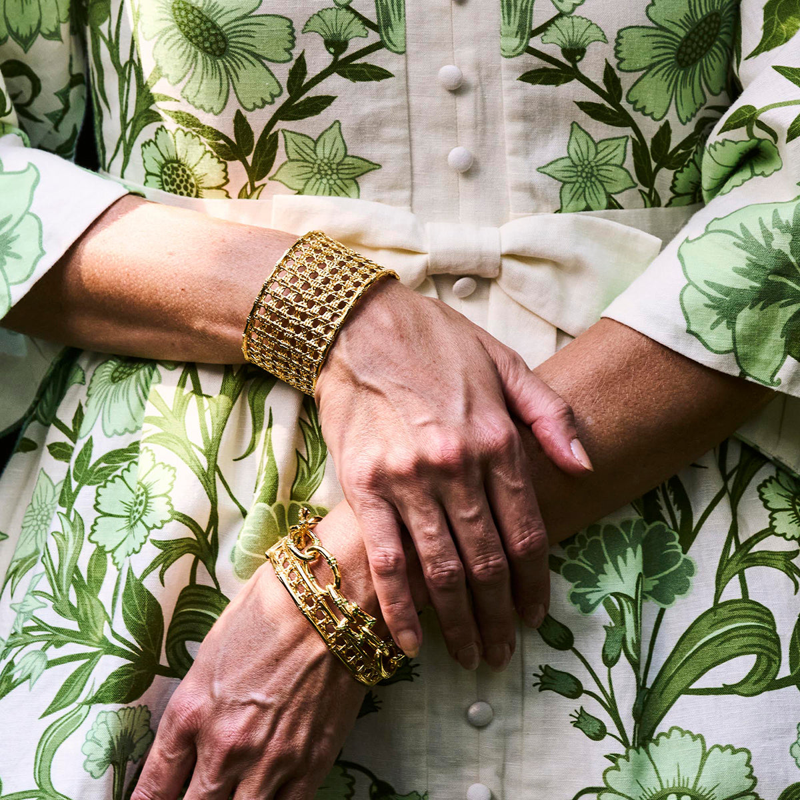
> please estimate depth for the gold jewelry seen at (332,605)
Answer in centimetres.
49.2 centimetres
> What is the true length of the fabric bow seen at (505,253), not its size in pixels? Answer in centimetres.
16.2 centimetres
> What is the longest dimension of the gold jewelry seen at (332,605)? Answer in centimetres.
6.8 centimetres
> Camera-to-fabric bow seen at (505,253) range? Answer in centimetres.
55.2 centimetres
